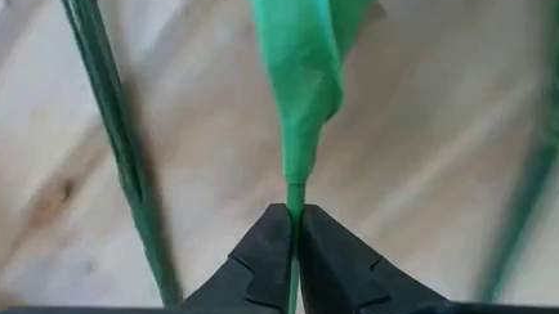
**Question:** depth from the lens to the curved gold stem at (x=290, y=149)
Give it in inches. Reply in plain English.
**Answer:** I can't find the curved gold stem in this picture.

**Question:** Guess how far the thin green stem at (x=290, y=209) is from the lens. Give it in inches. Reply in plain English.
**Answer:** 4.0 inches.

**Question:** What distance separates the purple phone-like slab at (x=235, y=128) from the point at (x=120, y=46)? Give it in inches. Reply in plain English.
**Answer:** This photo doesn't show any purple phone-like slab.

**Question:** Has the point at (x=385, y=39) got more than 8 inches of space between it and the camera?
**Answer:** No

